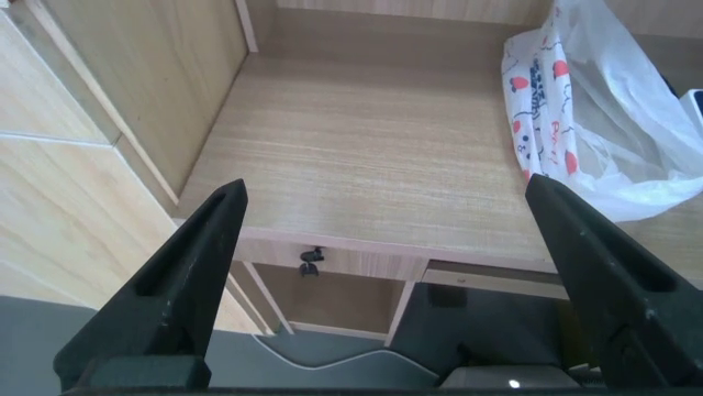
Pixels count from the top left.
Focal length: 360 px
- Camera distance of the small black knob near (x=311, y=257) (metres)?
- Its depth is about 0.444 metres.
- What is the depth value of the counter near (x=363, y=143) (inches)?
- It's 19.1 inches away.
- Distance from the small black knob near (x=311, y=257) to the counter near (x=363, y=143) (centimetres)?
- Just about 16.8 centimetres.
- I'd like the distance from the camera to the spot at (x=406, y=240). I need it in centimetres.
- Approximately 40.9 centimetres.
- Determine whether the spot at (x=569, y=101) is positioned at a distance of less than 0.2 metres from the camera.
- no
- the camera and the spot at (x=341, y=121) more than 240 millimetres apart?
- yes
